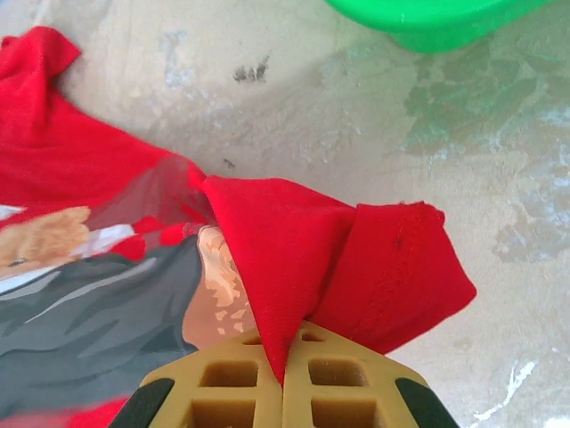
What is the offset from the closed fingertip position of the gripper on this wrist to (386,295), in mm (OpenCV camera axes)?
(30, -9, 11)

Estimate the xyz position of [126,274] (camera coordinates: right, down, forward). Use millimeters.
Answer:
(-122, 48, 271)

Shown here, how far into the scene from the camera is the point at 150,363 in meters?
0.248

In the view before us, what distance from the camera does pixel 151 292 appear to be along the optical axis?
258 millimetres

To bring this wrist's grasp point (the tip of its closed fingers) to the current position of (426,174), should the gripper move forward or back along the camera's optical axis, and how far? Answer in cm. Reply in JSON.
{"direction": "forward", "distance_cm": 13.0}

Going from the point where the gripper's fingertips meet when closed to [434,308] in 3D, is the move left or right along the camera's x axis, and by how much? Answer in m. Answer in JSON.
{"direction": "right", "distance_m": 0.048}

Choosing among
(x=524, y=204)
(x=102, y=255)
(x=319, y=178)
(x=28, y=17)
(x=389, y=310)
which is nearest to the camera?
(x=389, y=310)

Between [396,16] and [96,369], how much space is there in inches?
11.61

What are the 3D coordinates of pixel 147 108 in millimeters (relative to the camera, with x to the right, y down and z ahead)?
(-123, -94, 317)

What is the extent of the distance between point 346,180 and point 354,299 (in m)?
0.150

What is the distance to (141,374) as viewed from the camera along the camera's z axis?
24.9 cm

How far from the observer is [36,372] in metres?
0.269

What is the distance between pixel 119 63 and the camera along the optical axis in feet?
1.102

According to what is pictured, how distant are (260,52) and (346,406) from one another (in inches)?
10.72

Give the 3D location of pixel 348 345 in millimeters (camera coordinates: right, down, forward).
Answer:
(14, 29, 77)

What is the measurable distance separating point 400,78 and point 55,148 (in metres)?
0.314

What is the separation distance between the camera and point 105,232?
0.970 feet

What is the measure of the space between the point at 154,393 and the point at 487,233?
0.683ft

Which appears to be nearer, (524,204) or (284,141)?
(524,204)

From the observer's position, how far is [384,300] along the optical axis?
0.344 feet

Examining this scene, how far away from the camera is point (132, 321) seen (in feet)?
0.833

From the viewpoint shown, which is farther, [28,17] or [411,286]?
[28,17]

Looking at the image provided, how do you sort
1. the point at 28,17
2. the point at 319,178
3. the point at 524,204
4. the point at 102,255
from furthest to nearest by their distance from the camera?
the point at 28,17
the point at 102,255
the point at 319,178
the point at 524,204

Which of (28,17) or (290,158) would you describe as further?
(28,17)

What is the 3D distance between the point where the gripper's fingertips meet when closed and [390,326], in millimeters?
34

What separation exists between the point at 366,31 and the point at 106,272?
267mm

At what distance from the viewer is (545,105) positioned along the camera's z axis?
0.667ft
